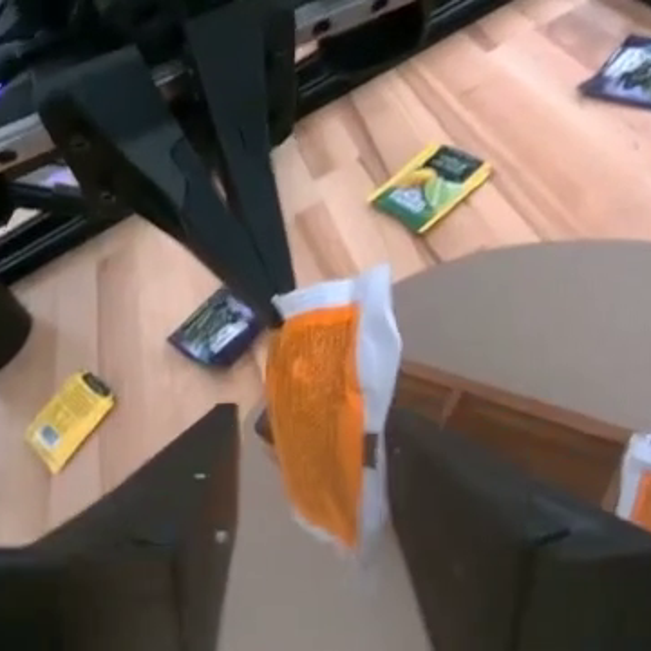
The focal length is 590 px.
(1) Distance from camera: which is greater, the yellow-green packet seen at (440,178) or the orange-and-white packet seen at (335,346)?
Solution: the yellow-green packet
